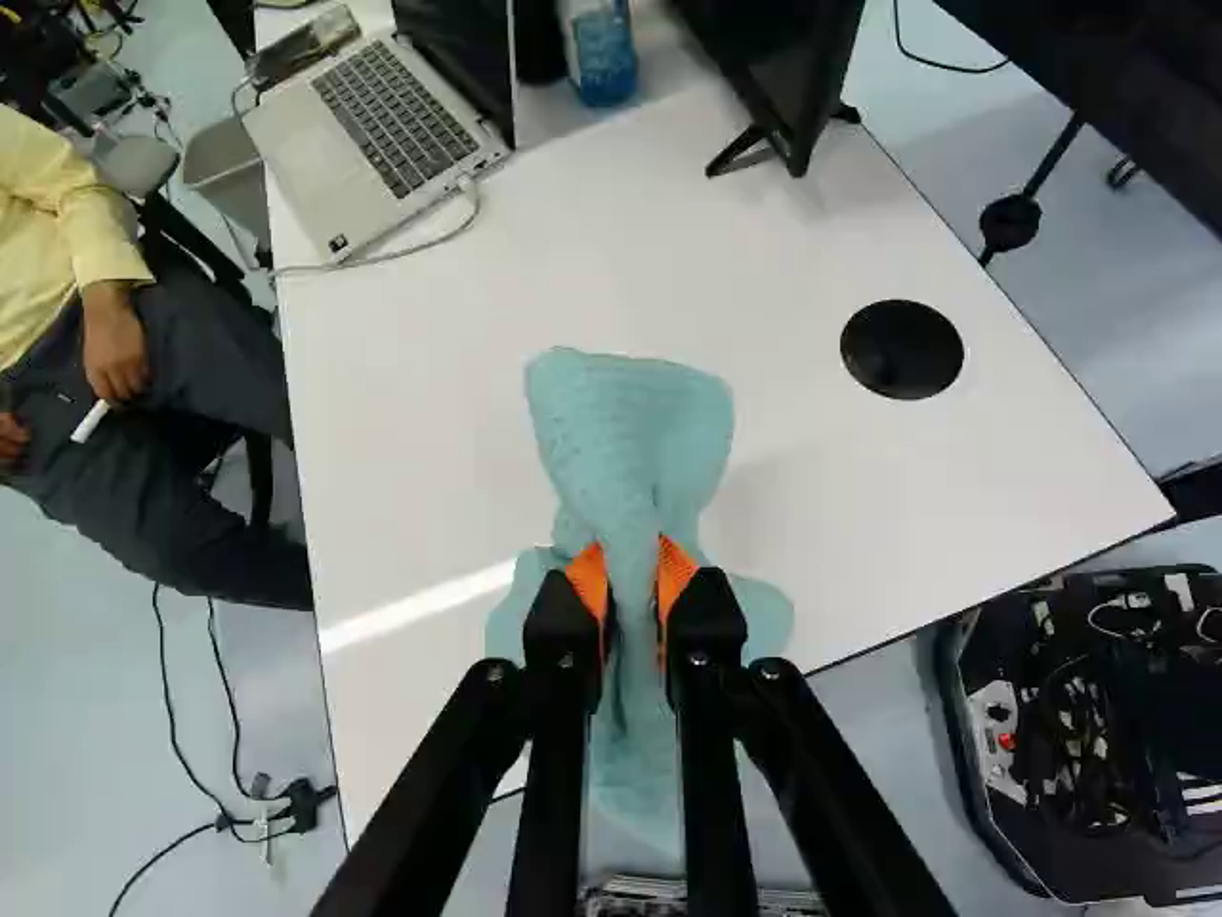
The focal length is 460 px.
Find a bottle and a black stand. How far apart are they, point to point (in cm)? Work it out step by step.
Bottle: pixel (596, 27), depth ~ 42.5 cm
Black stand: pixel (728, 161), depth ~ 42.5 cm
Offset across the image ~ 18.0 cm
Depth offset = 42.5 - 42.5 = 0.0 cm
Total distance = sqrt(offset across the image**2 + depth offset**2) = sqrt(18.0**2 + 0.0**2) = 18.0 cm
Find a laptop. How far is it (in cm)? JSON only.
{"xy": [371, 138], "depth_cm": 51.1}
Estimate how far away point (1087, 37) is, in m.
0.332
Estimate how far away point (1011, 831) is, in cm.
75.3
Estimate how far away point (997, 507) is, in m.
0.302
